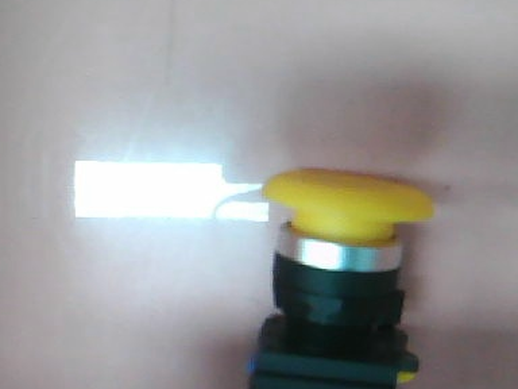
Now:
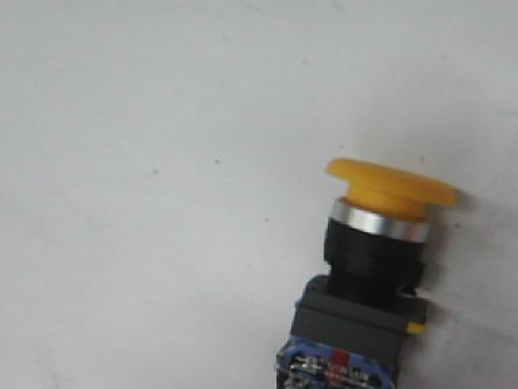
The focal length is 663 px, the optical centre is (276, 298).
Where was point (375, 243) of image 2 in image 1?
moved
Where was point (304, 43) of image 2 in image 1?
out of view
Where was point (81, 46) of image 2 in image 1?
out of view
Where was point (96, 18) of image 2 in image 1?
out of view
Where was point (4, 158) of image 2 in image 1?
out of view
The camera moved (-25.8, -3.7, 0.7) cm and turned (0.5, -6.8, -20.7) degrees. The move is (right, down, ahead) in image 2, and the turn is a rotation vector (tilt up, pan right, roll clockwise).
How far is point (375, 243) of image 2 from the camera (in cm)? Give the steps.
In image 1: it moved, so can't triangulate
Depth by eye ≈ 18.9 cm
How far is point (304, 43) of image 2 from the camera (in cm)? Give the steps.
In image 1: out of view, so can't triangulate
Depth by eye ≈ 21.2 cm
